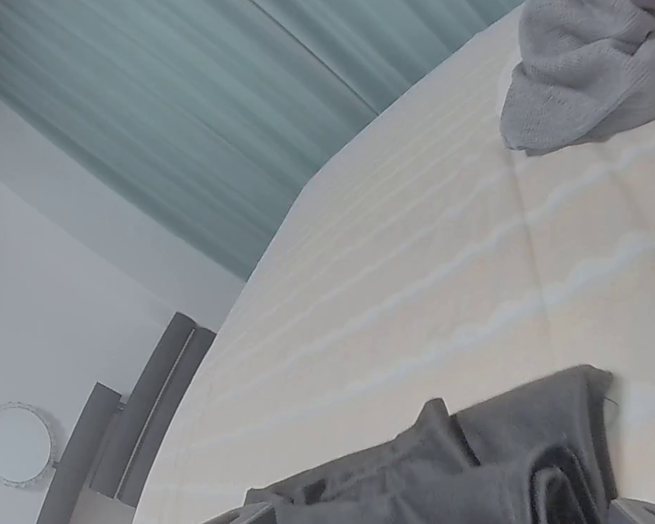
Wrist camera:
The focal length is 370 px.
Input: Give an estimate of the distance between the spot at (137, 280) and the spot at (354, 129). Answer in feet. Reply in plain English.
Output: Going straight from the spot at (137, 280) to the spot at (354, 129) covers 5.4 feet.
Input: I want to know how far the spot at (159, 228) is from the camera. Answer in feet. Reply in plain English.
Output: Along the camera's viewing axis, the spot at (159, 228) is 8.5 feet out.
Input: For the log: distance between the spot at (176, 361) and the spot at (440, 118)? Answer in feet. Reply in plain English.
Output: The real-world distance between the spot at (176, 361) and the spot at (440, 118) is approximately 7.3 feet.
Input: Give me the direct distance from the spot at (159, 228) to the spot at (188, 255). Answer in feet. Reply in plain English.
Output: The straight-line distance between the spot at (159, 228) and the spot at (188, 255) is 0.9 feet.
